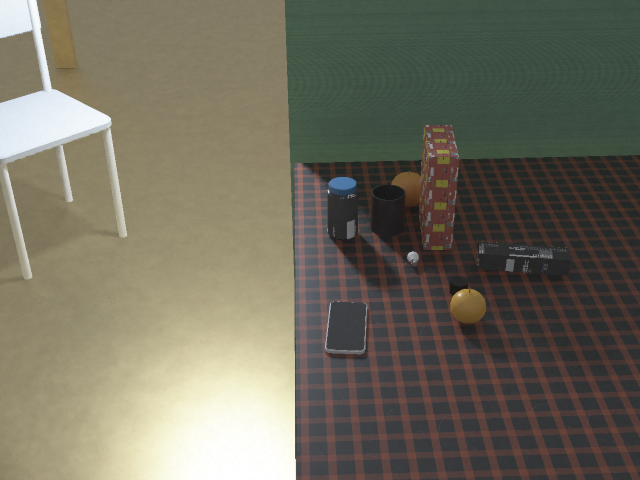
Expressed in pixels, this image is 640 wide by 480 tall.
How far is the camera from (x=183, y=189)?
3382 millimetres

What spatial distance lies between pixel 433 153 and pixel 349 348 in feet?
1.45

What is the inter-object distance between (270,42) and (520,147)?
2.99m

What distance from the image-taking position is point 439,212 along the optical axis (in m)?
1.72

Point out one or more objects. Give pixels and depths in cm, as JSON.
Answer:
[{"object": "phone", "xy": [346, 328], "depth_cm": 153.2}, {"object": "box", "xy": [438, 187], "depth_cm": 168.9}]

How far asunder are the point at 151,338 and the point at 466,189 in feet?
3.67

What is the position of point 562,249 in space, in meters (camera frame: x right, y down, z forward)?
(0.489, 0.019, 1.693)

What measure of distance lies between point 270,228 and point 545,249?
155.8 cm

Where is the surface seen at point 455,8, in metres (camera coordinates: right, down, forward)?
(0.320, -0.547, 1.986)

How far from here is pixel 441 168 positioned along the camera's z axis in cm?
166.7

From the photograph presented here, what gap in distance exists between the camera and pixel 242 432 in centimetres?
222.3

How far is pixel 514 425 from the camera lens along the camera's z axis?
1.33 meters

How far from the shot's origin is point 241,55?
15.510 ft

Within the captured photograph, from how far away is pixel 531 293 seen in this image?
1.63 metres

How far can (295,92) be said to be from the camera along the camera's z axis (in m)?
2.08

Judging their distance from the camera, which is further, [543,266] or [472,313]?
[543,266]

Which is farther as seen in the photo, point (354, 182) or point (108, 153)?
point (108, 153)

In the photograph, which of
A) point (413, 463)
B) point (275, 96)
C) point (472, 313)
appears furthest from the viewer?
point (275, 96)
